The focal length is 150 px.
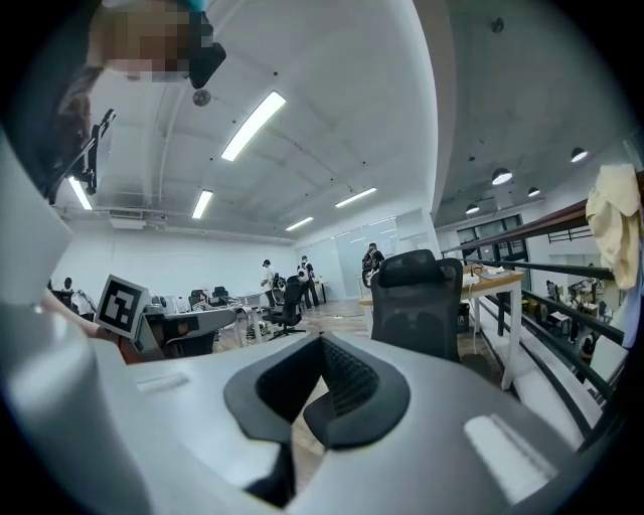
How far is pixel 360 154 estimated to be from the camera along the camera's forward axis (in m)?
3.32

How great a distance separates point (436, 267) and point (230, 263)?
535.2 centimetres

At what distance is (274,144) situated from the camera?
8.563 feet

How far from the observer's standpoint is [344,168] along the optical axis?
3.83 meters

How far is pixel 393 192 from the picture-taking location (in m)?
4.37

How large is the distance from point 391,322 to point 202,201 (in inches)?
141.89

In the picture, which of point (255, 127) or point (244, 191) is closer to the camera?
point (255, 127)

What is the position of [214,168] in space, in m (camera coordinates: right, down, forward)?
(-2.386, -2.010, 2.677)

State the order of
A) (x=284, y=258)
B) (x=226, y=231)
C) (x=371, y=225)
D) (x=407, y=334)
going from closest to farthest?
(x=407, y=334), (x=226, y=231), (x=371, y=225), (x=284, y=258)

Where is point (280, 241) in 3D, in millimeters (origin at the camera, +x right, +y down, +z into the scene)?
(-1770, -708, 6276)

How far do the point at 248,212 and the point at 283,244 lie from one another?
76.91 inches

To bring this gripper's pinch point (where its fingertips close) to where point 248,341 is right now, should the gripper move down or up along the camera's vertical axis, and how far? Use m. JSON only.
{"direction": "down", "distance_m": 1.424}

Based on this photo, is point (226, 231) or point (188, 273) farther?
point (226, 231)

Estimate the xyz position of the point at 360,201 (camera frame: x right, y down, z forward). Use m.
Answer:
(1.340, -1.978, 4.998)

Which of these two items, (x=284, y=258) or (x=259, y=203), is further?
(x=284, y=258)

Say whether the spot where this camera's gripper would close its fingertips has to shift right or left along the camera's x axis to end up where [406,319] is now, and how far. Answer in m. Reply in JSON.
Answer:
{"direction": "right", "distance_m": 0.423}

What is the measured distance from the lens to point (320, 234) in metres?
5.87

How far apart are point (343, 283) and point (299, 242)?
2.53m

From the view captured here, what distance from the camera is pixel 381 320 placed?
75.9cm

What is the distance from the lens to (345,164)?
367.1cm

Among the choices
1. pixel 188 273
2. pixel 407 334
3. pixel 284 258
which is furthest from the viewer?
pixel 284 258

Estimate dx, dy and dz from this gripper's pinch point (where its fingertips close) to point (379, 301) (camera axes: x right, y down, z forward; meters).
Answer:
(0.338, 0.191, 0.716)

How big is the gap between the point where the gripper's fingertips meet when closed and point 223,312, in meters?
0.15

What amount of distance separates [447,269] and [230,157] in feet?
8.69

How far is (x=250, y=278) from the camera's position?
501.2cm

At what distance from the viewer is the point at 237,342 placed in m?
2.42

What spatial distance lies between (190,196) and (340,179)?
4272 millimetres
